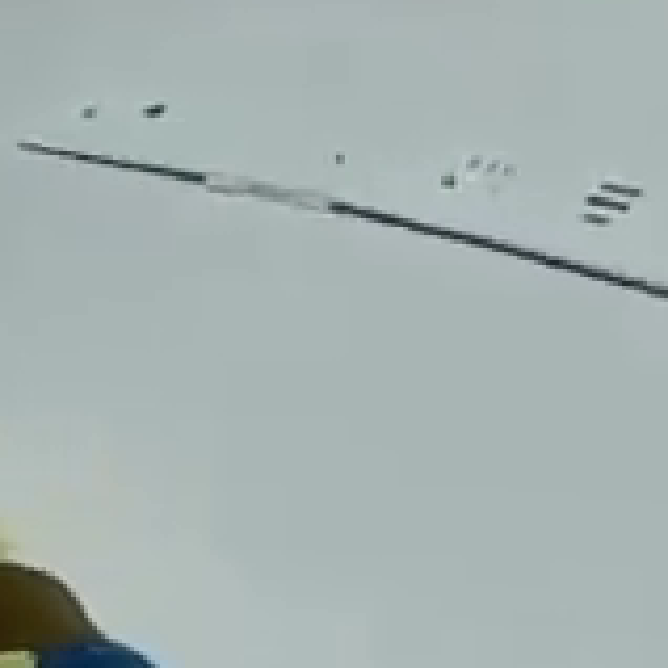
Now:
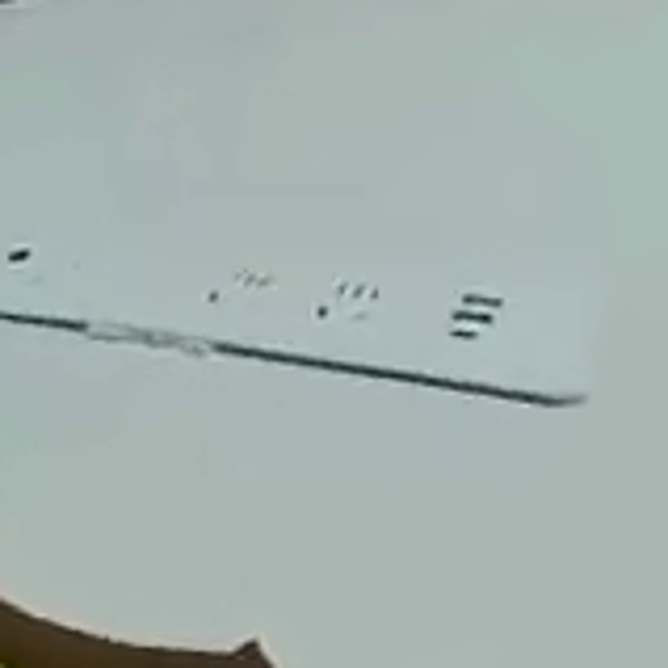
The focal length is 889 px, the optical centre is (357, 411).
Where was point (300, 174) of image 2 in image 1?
[457, 59]
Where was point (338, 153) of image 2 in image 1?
[500, 43]
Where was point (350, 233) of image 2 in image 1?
[498, 115]
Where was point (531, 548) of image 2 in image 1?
[628, 443]
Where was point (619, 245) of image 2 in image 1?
out of view
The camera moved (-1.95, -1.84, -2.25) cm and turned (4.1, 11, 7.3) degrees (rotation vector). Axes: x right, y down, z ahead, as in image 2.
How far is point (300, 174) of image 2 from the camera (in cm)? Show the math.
Match in image 1: (457, 59)
Lens distortion: too large to triangulate
Depth by eye ≈ 40.3 cm
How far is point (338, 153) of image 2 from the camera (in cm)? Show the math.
Match in image 1: (500, 43)
Lens distortion: too large to triangulate
Depth by eye ≈ 41.9 cm
